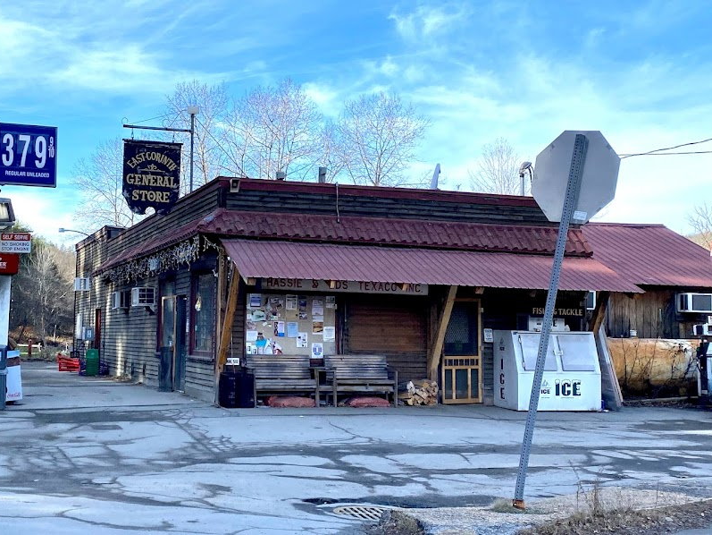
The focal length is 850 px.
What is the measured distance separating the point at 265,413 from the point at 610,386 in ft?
25.4

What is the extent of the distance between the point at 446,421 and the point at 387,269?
326 centimetres

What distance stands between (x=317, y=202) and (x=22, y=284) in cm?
4922

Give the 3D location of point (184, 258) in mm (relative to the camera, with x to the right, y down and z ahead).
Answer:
(-3616, -198, 17859)

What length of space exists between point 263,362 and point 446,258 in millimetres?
4463

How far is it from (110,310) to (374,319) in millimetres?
13284

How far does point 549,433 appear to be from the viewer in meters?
14.1

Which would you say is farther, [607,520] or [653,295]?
[653,295]

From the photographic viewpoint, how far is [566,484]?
375 inches

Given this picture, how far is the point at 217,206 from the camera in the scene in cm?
1755

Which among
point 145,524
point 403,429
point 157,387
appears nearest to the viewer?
point 145,524

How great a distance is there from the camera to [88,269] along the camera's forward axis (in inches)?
1280

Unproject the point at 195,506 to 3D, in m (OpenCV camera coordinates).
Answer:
(-1.49, 2.21, 7.84)

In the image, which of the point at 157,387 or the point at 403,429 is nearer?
the point at 403,429

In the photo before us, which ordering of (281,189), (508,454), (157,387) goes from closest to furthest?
1. (508,454)
2. (281,189)
3. (157,387)

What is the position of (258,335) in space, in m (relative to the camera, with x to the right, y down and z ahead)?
(-1.97, 1.37, 17.17)

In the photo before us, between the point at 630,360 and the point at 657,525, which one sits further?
the point at 630,360

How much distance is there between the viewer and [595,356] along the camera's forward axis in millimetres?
18140

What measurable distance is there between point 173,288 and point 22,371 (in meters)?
13.4

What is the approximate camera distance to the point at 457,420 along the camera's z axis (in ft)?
51.1

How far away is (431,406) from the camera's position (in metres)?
17.8

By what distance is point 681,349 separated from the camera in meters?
20.7

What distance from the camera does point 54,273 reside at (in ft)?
211
